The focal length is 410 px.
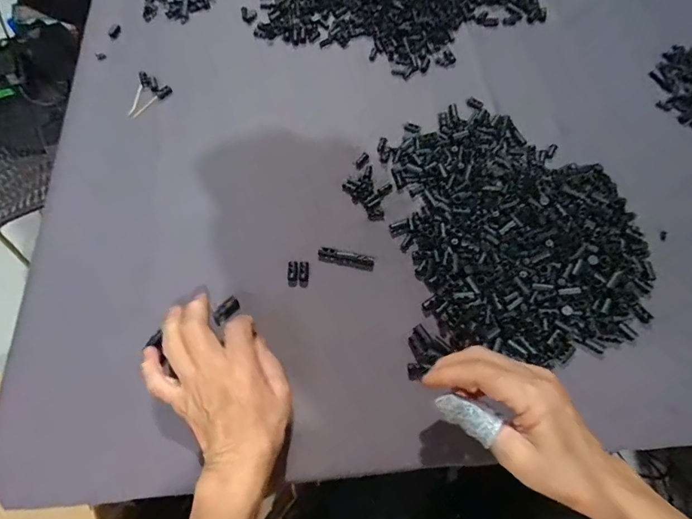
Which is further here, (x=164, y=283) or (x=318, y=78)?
(x=318, y=78)

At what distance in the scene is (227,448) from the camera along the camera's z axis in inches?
11.63

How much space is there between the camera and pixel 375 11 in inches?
20.95

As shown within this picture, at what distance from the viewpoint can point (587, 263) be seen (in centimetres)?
38.0

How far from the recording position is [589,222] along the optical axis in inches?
15.43

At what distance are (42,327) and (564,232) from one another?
0.508m

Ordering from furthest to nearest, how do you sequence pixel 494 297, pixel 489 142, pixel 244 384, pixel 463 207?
pixel 489 142 > pixel 463 207 > pixel 494 297 > pixel 244 384

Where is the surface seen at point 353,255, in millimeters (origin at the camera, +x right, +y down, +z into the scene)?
(7, -4, 398)

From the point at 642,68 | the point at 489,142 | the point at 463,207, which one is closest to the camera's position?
the point at 463,207

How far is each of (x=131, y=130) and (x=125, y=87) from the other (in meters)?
0.067

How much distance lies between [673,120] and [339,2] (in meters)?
0.434

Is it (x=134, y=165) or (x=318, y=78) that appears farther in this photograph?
(x=318, y=78)

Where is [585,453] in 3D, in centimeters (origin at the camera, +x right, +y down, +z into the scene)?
(14.5, 11.7, 24.8)

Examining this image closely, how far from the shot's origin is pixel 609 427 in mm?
698

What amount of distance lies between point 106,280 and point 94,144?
15.3 centimetres

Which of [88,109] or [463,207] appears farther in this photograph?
[88,109]

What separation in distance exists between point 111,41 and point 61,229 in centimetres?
27.5

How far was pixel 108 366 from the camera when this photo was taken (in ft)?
1.410

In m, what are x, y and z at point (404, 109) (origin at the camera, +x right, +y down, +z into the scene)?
(0.069, -0.177, 0.485)

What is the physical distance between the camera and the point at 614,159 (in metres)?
0.537

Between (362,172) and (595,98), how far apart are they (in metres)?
0.350

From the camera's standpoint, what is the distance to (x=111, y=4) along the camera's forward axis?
0.559 metres

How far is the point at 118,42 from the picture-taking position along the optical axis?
1.742 ft
